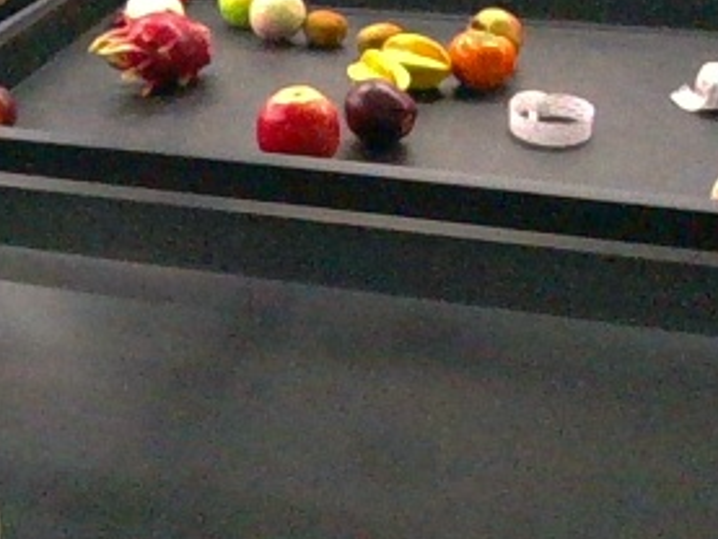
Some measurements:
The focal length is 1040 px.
From the camera's viewpoint, on which side of the pink dragon fruit at (159, 50) is the apple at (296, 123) not located: right or left?
left
Tracing a straight line with your finger from the pink dragon fruit at (159, 50) toward the apple, do you move right or left?
right
